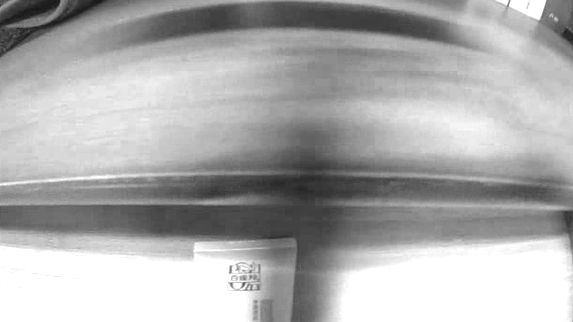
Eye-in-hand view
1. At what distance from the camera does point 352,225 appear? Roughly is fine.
144mm
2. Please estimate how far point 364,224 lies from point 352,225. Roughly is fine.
6mm
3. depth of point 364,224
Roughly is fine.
145mm
